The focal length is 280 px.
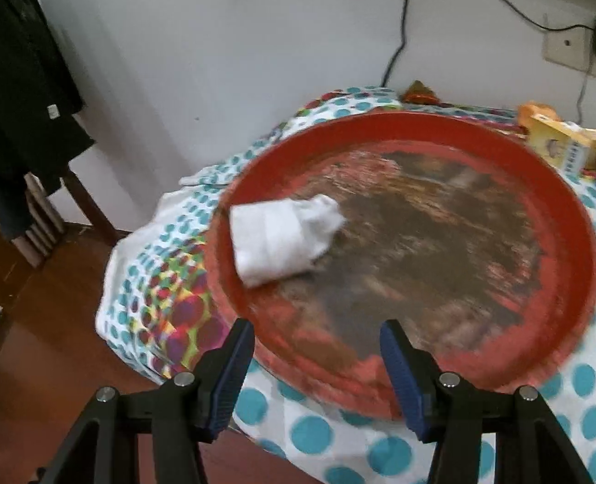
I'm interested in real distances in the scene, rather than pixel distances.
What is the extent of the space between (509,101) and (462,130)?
0.712 ft

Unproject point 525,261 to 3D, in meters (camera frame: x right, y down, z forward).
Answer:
(0.181, 0.014, 0.171)

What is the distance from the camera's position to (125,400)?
6.6 cm

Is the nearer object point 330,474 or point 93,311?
point 330,474

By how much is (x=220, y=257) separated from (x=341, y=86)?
42.2cm

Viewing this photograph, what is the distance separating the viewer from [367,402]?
109mm

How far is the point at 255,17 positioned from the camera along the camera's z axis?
0.403 m

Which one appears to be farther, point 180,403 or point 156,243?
point 156,243

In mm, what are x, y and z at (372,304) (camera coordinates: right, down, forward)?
(50, 43, 185)

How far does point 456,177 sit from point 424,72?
261 mm

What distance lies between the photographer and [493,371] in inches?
5.03

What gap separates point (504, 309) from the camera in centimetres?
15.2

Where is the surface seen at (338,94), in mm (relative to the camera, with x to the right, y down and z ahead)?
(64, -246, 421)

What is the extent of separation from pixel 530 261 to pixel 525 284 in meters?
0.025

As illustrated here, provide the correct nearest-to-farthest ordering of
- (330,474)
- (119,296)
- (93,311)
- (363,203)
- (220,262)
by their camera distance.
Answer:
(330,474) → (220,262) → (363,203) → (119,296) → (93,311)

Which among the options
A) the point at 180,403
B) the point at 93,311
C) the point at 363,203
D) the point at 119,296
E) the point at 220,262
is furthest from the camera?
the point at 93,311

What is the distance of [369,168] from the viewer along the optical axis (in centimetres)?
29.7

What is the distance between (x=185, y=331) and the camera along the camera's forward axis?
8.06 inches

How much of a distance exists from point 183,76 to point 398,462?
75.2 centimetres

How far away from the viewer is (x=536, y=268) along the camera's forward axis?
16.3cm

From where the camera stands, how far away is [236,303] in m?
0.177

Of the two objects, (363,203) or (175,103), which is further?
(175,103)

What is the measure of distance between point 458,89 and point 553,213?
12.12 inches
